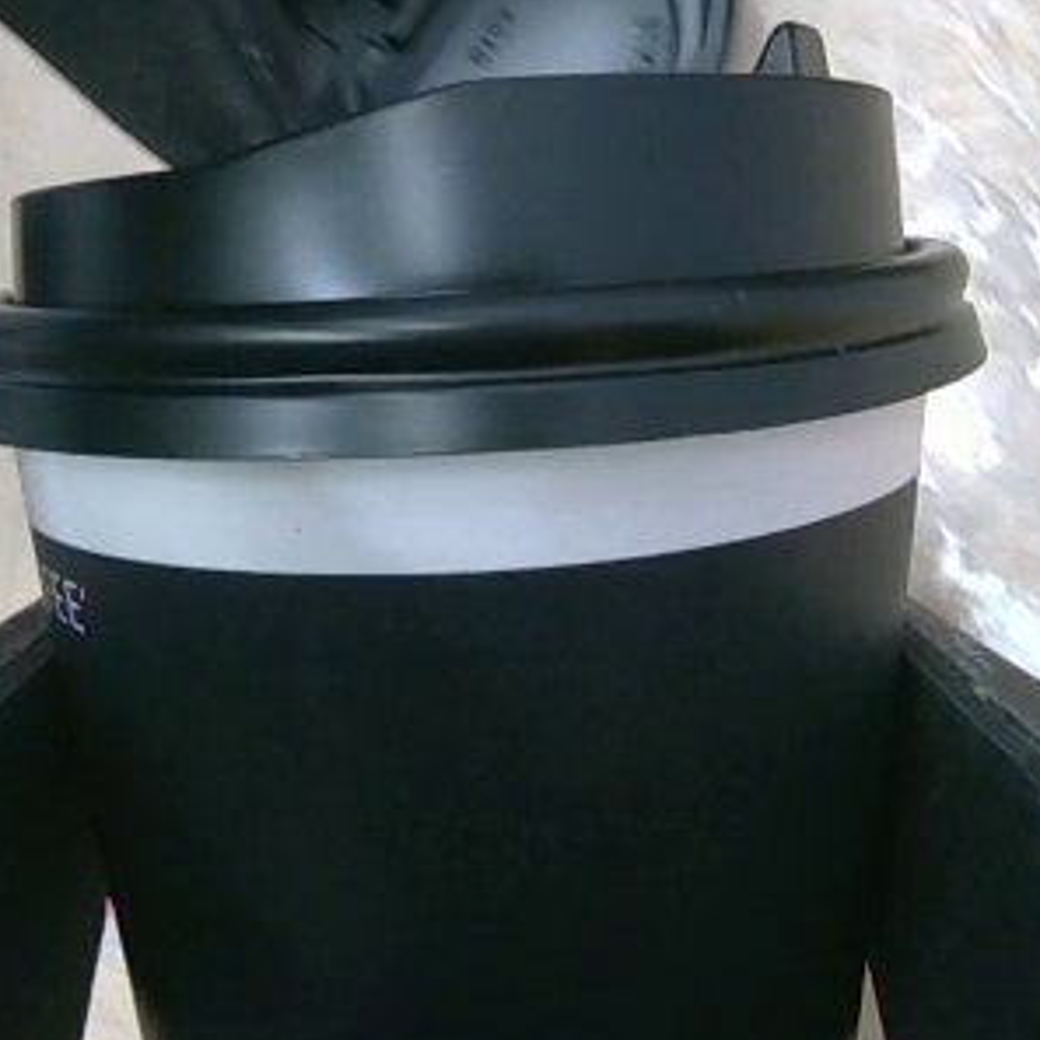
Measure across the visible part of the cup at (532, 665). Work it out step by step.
Actual size ≈ 6.5 cm
Opposite edges: (64, 665), (894, 665)
Size in pixels = 894 − 64 = 830 px
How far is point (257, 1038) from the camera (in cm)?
10.2
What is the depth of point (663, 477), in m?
0.09
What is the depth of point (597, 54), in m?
0.23
